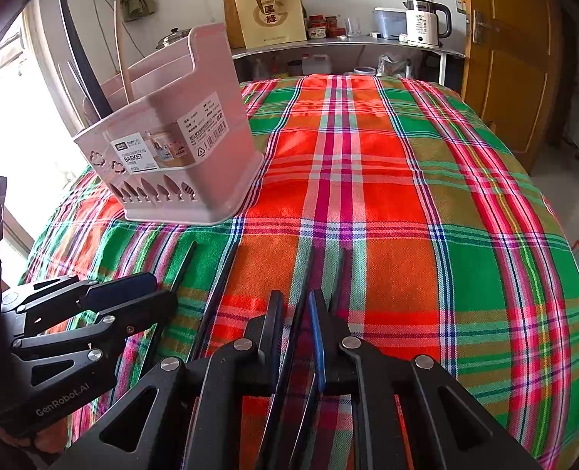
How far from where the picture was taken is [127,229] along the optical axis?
7.70 inches

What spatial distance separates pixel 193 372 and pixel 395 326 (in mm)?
96

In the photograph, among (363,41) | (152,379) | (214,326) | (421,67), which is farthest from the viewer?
(421,67)

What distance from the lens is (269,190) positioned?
185 millimetres

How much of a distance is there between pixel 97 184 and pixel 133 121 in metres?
0.283

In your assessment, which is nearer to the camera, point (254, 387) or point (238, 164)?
point (254, 387)

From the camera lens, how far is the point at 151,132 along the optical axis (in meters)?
0.119

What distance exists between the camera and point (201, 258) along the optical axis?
15.8 centimetres

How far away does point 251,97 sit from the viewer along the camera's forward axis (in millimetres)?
349

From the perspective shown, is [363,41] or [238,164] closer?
[238,164]

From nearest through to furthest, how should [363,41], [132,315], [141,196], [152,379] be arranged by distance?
[152,379], [132,315], [141,196], [363,41]

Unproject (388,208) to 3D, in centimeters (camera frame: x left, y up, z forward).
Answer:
(-6.8, 1.8, 15.2)

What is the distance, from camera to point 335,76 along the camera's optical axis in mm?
369

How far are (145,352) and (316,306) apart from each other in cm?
11.6

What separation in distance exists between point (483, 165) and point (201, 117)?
247 mm

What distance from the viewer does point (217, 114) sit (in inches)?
5.62

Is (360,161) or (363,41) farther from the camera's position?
(363,41)

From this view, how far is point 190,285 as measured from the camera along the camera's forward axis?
0.478 ft

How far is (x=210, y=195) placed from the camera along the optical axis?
0.535 ft

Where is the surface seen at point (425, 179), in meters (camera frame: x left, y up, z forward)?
(-0.109, 0.045, 0.165)

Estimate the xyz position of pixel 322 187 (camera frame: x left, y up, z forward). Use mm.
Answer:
(-25, 36, 177)

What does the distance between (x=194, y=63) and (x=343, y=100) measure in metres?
0.243
